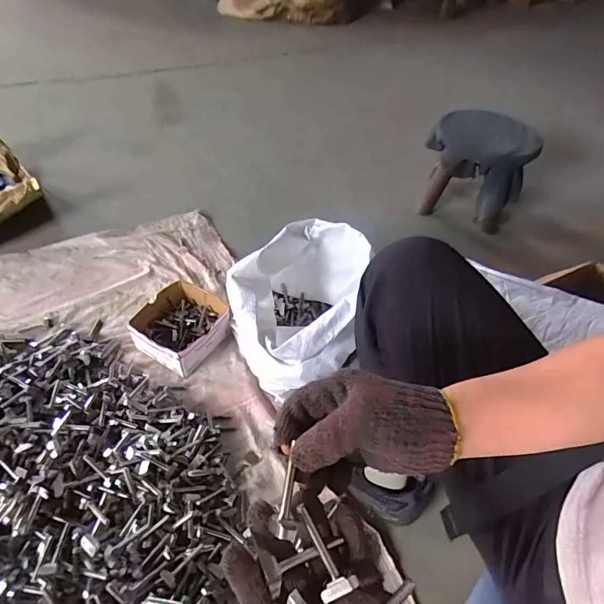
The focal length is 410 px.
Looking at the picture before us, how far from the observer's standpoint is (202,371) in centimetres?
79.7

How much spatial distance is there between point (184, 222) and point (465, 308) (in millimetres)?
842

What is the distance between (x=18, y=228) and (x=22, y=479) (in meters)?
0.721

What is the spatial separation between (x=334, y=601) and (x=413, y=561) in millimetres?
416

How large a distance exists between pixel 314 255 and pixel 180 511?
0.481 metres

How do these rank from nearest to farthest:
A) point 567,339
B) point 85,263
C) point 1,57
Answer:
point 567,339 → point 85,263 → point 1,57

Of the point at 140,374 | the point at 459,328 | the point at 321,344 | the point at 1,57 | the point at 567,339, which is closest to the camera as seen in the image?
the point at 459,328

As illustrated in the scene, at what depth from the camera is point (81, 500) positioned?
592 millimetres

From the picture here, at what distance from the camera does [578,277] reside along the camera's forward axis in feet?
2.795

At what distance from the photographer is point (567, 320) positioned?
0.696 meters

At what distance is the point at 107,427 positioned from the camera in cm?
68.1

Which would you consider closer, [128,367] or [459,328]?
[459,328]

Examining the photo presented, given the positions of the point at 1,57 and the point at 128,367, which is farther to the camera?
the point at 1,57

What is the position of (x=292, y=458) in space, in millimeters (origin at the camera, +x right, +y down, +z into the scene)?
(-7, 106, 280)

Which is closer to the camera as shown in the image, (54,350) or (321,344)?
(321,344)

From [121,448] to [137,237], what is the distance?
557 millimetres

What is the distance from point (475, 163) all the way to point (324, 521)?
39.90 inches

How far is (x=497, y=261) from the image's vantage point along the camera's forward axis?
1194 millimetres

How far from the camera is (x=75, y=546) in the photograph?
547mm

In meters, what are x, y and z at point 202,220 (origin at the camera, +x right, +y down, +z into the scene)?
(-0.265, -0.215, 1.098)

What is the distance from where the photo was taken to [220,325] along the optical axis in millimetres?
813

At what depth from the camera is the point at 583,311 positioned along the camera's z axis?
69.8cm

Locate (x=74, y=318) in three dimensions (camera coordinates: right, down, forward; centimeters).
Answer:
(-48.1, 3.5, 87.5)
